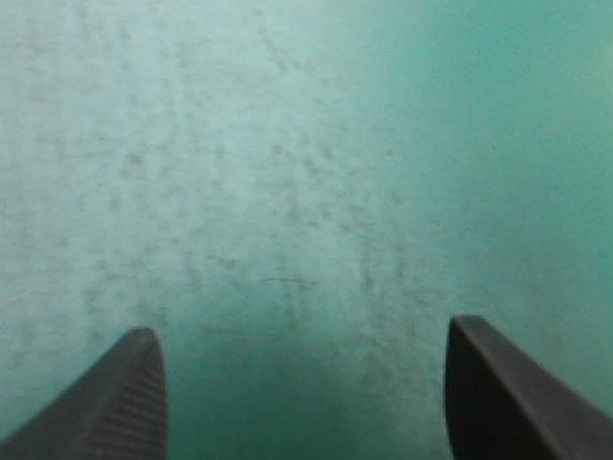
dist the spot at pixel 51,242 to the spot at pixel 497,425 (cm) = 14.5
the spot at pixel 124,374 depth from viewpoint (cm) = 9.9
depth to the spot at pixel 51,242 (cm) = 19.7
